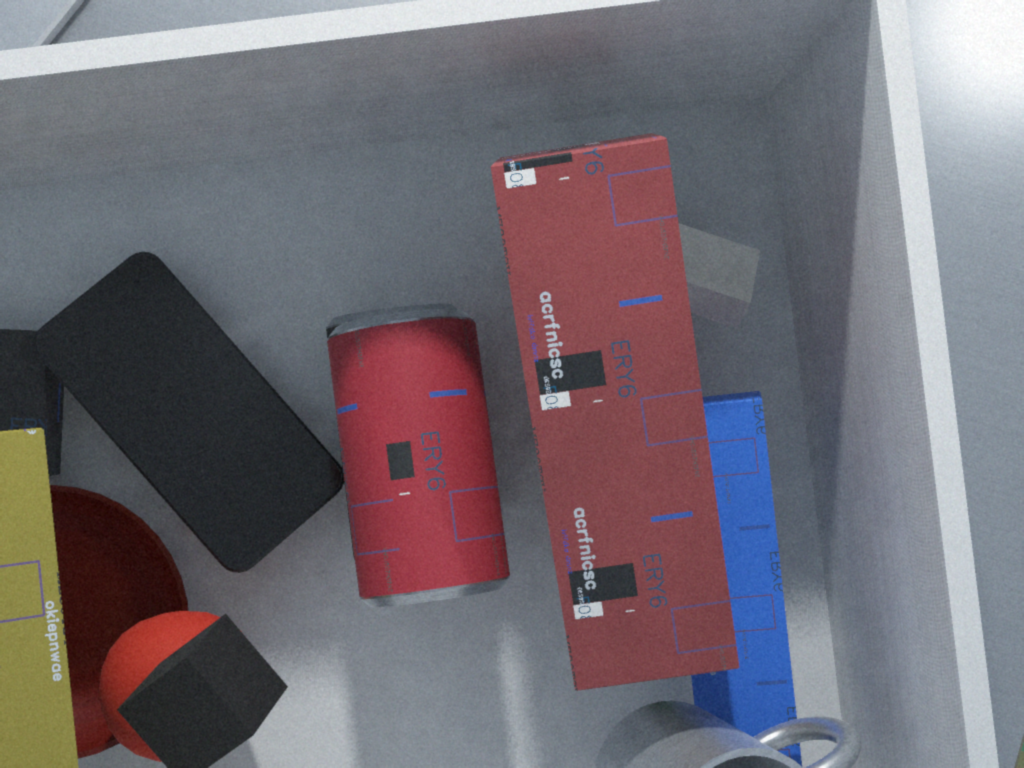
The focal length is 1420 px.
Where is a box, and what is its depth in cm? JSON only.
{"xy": [617, 409], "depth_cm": 55.0}
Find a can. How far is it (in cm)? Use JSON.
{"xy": [417, 457], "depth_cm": 59.2}
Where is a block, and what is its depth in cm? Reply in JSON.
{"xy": [204, 698], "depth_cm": 58.1}
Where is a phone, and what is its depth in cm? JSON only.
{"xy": [189, 411], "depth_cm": 69.7}
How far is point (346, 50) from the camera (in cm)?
53.0
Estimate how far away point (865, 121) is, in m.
0.547
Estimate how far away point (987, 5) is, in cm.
73.2
